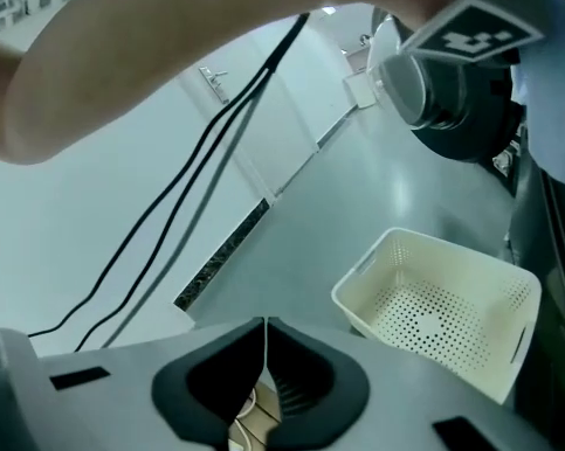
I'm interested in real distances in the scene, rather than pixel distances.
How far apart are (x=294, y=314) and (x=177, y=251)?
683 mm

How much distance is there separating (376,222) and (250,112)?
49.85 inches

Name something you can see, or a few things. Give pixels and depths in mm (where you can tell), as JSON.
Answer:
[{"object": "basket", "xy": [484, 372]}, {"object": "floor", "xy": [291, 242], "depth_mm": 886}]

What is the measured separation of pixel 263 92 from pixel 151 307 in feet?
6.164

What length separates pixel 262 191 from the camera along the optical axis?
1.325m

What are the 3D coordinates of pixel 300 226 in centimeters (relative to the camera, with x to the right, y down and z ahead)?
(9.7, 0.3, 96.5)

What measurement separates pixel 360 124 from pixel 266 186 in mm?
1717

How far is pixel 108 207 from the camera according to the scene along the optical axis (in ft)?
1.953

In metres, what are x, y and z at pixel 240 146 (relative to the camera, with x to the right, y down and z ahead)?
(-0.298, -0.574, 1.195)

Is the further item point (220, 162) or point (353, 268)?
point (220, 162)

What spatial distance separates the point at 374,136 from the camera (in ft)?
4.945

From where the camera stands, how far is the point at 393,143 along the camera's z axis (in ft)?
3.969

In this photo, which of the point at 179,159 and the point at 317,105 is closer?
the point at 179,159

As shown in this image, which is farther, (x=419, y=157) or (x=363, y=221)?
(x=419, y=157)

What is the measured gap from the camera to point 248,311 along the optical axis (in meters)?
0.660

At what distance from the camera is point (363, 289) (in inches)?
16.38

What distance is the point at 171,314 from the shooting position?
76.7cm

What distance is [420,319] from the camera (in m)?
0.332
